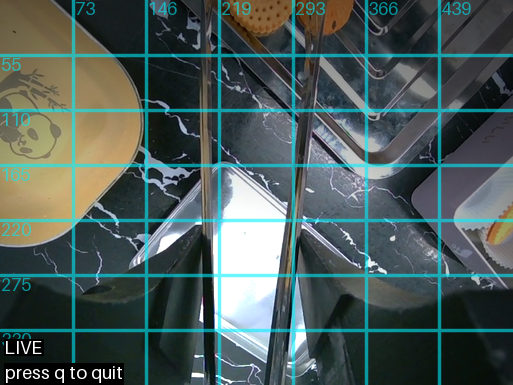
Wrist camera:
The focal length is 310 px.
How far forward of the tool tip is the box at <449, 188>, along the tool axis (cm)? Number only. 8.2
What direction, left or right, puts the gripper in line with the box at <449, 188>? right
